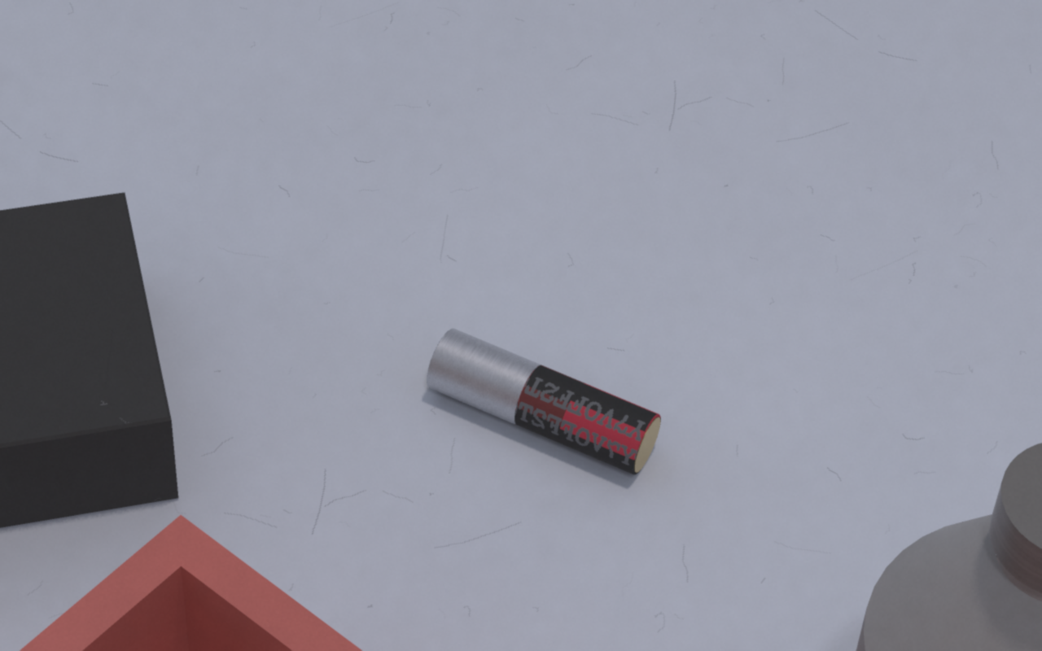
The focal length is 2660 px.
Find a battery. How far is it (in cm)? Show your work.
Location: (544, 400)
Opposite edges: (433, 354), (653, 447)
Span in pixels = √((653 - 433)² + (447 - 354)²) = 239 px
Physical span ≈ 6.7 cm
Distance from the camera = focal length · physical span / span in pixels = 2660 · 6.7 / 239 = 74.6 cm
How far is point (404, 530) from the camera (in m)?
0.72
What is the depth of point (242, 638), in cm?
62.3
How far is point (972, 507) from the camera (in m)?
0.74
